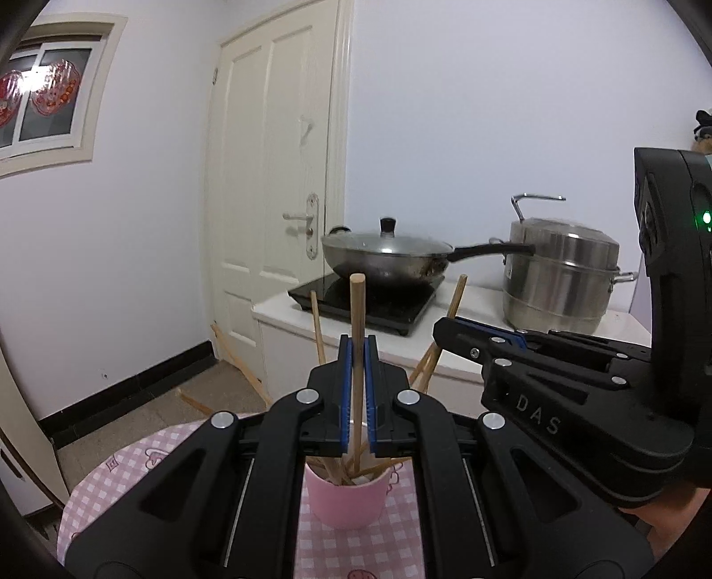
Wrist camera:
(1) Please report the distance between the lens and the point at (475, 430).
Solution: The depth is 65 mm.
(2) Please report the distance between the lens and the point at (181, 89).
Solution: The depth is 1056 mm.
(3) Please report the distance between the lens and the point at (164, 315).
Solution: The depth is 1290 mm.
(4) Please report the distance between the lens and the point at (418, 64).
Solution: The depth is 726 mm.
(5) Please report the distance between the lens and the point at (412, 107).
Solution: The depth is 781 mm.
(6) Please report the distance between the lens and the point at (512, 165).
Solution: The depth is 692 mm.
